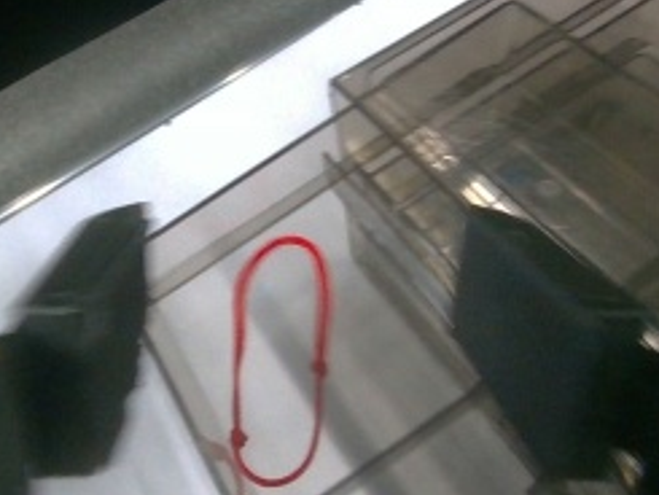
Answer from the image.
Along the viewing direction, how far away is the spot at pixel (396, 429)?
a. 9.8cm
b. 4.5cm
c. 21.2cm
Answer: c
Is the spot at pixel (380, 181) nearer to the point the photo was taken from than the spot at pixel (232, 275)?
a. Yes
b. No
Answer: a
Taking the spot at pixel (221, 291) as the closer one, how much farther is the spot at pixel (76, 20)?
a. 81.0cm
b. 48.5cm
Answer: a
